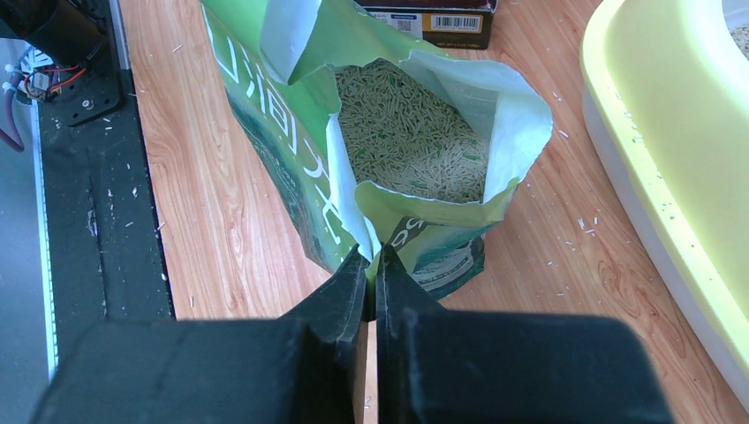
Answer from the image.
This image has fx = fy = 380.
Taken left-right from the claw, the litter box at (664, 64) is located 16cm right.
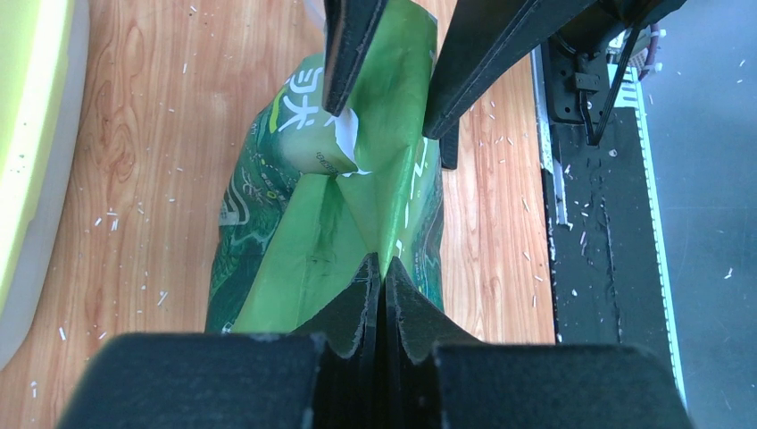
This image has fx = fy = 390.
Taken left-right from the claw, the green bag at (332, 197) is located 2cm left.
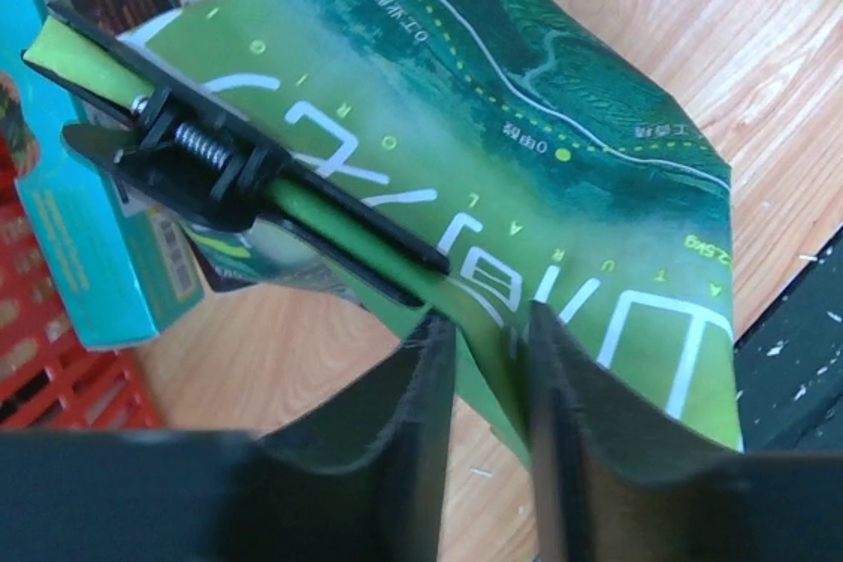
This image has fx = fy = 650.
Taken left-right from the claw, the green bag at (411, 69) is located 2cm left.
